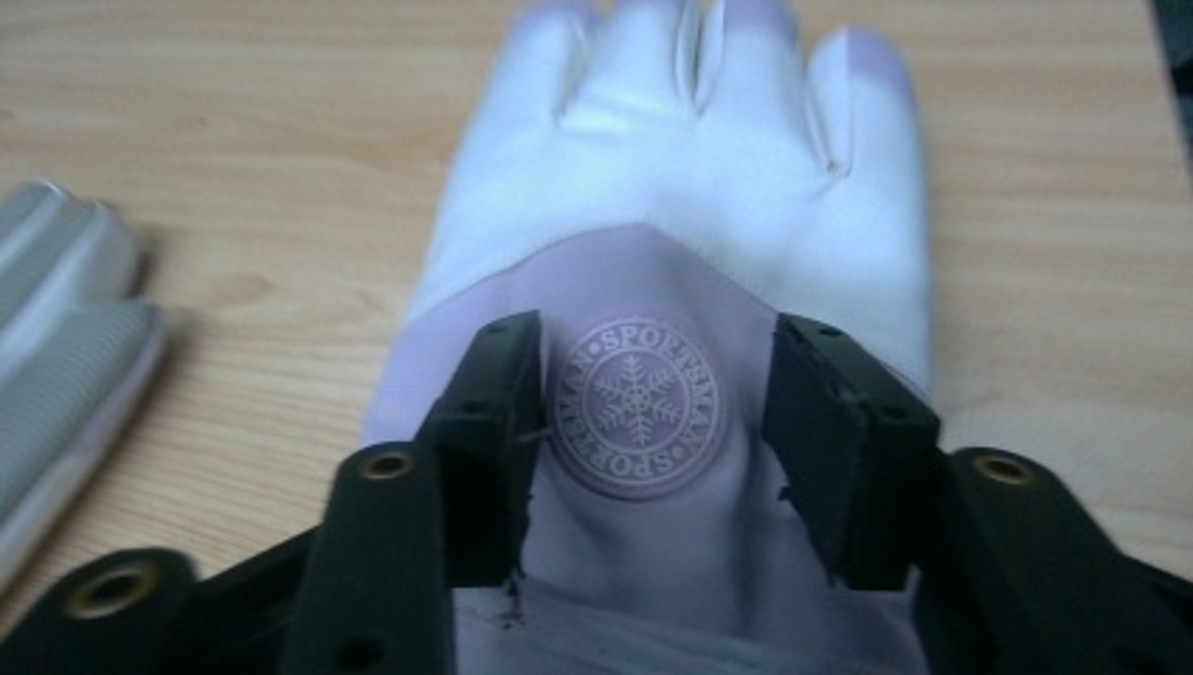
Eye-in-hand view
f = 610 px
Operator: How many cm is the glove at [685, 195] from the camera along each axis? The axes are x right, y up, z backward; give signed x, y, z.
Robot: 1.8, 2.8, -12.0
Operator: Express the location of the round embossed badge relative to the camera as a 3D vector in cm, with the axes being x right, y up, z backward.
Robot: 0.6, -1.1, -8.8
